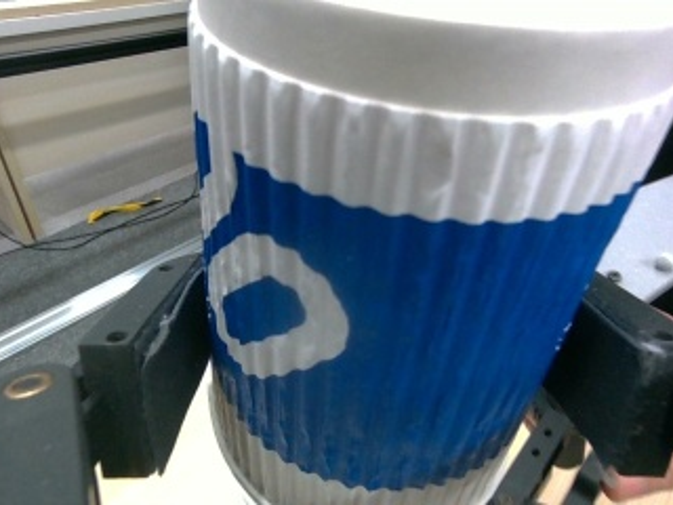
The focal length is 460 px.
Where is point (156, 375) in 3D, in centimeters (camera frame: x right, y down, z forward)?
(-2.9, 2.0, 7.2)

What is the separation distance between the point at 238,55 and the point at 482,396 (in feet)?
0.181

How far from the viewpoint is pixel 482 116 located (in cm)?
4.3

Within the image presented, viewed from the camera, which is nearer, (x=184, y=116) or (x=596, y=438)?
(x=596, y=438)

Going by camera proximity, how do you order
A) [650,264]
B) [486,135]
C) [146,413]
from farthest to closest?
[650,264] > [146,413] > [486,135]

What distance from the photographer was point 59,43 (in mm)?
1293

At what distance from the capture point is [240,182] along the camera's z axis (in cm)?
5.5

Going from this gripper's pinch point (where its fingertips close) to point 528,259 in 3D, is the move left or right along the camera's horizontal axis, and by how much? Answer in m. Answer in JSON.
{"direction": "right", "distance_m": 0.016}

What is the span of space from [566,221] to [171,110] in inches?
78.46

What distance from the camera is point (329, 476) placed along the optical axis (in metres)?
0.074

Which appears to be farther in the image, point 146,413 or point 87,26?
point 87,26

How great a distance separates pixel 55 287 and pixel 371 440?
65.83 inches

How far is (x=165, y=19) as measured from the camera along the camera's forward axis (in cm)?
150.2

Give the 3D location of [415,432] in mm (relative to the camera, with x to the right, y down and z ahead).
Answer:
(11, 26, 67)

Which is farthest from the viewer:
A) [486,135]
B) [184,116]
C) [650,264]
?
[184,116]

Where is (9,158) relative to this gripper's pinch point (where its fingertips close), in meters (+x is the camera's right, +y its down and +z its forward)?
(-1.049, -0.306, 1.298)

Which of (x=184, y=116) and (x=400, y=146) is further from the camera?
(x=184, y=116)

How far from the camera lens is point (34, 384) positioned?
0.062 meters

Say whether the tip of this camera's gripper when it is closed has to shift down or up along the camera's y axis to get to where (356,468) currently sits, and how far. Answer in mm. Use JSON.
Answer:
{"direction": "down", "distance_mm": 26}

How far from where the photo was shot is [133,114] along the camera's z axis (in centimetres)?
170.4

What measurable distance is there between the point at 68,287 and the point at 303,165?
5.485 ft

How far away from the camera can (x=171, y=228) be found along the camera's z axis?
69.81 inches

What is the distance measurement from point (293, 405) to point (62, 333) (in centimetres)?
152.4

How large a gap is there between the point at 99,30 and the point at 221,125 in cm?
164.2

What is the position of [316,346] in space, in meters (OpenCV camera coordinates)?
(-0.003, 0.013, 0.061)

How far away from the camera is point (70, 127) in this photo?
5.026 ft

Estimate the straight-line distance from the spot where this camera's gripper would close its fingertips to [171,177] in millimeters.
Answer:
2080
